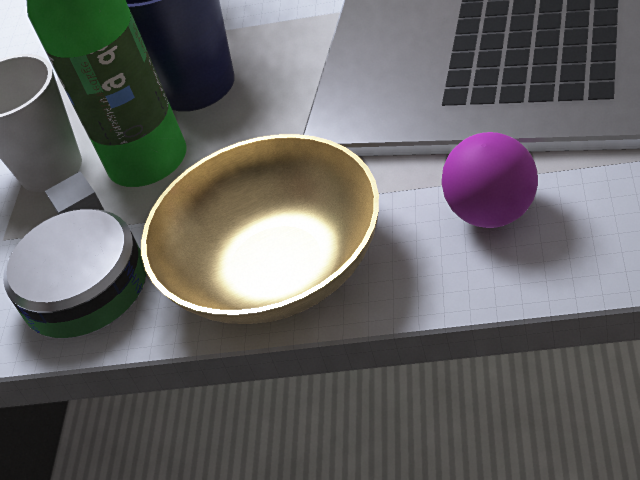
In this image, the depth of the spot at pixel 146,188 is roughly 77 centimetres.
Seen from the camera, the can at 75,273 lies at a depth of 68 centimetres.
The camera is separated from the ball at 489,180 by 63 centimetres.
